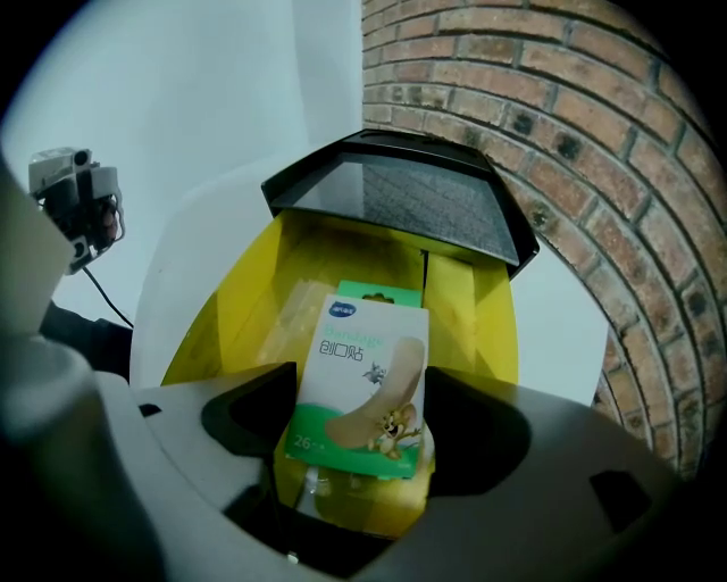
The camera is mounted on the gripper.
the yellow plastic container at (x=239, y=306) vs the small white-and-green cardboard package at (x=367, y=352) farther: yellow plastic container
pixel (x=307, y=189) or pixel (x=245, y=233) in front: pixel (x=307, y=189)
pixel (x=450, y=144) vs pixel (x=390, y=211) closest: pixel (x=390, y=211)
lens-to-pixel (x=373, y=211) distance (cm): 12.4
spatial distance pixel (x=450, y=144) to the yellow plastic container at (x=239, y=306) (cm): 35.2
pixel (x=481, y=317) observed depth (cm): 12.3
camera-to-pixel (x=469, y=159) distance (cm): 17.3
